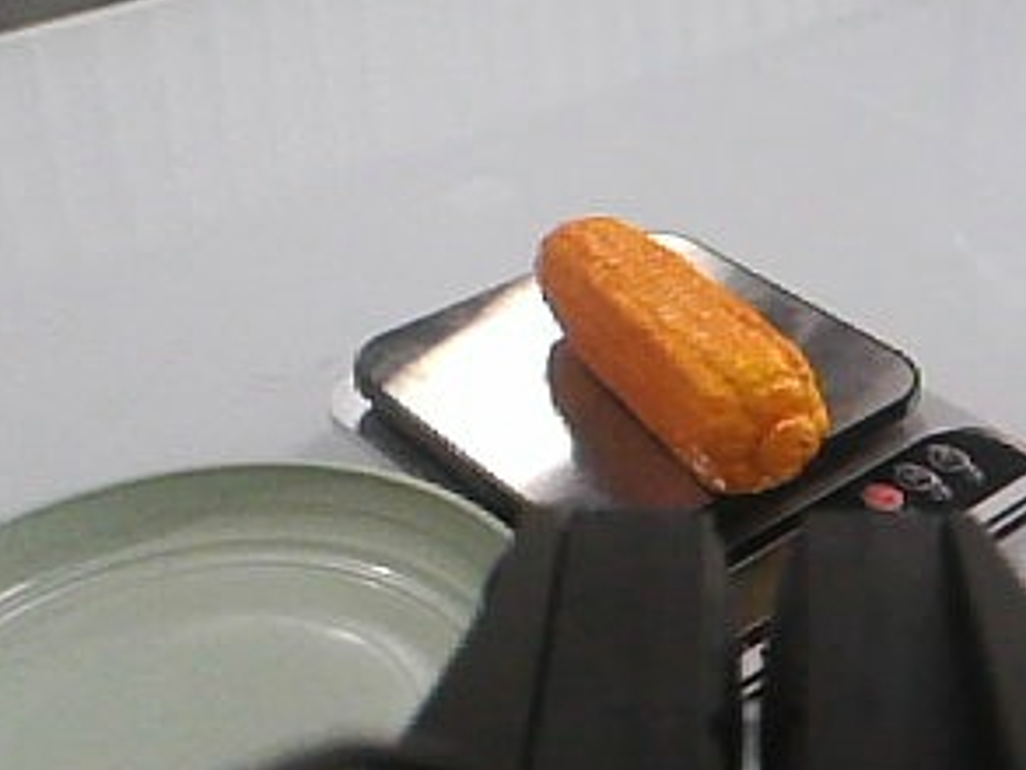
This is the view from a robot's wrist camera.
Tell me how far into the scene the corn sits, measured from the camera. Report lengths in cm. Format: JSON
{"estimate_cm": 49.0}
Could you tell me whether the corn would fit into a gap 3 cm wide? Format: JSON
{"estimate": false}
